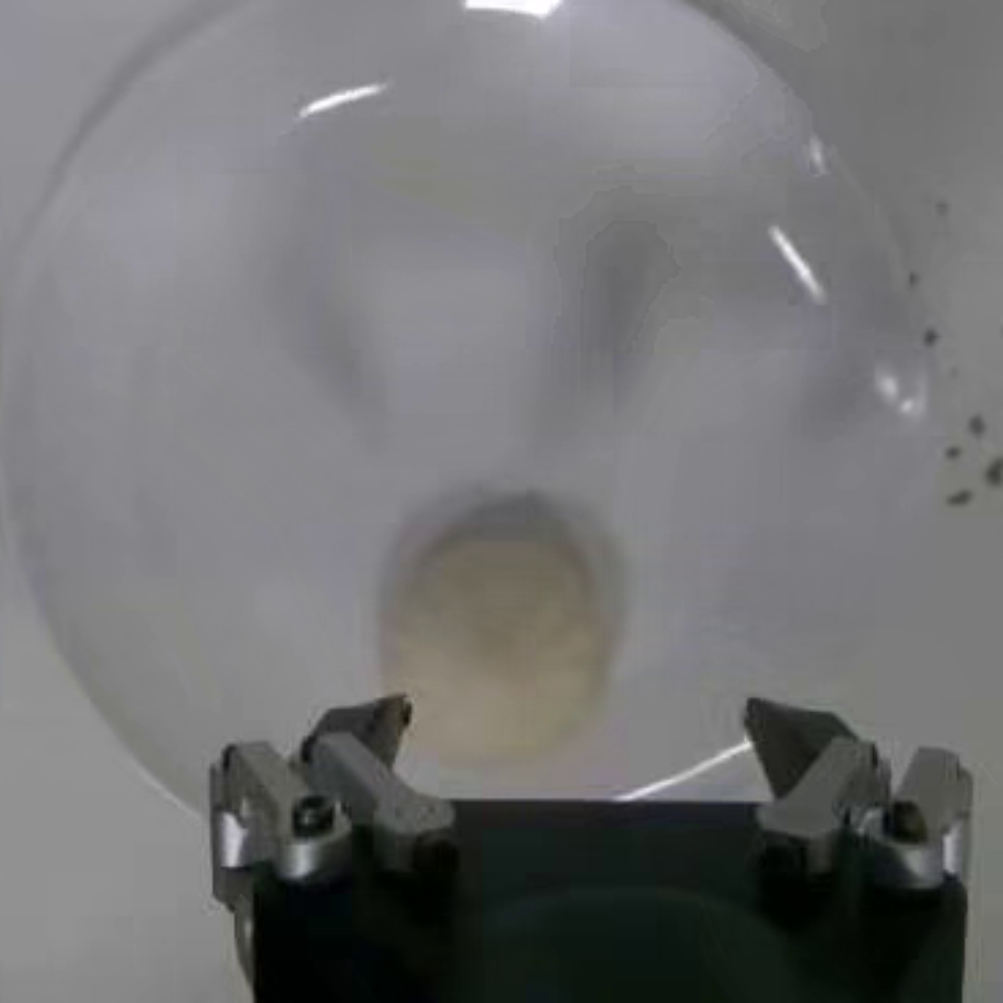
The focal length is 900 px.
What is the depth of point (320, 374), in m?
0.311
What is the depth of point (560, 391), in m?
0.325
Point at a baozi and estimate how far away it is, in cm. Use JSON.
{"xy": [505, 614], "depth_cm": 32.8}
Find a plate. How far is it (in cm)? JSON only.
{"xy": [203, 412], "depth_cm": 30.6}
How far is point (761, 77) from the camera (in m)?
0.311
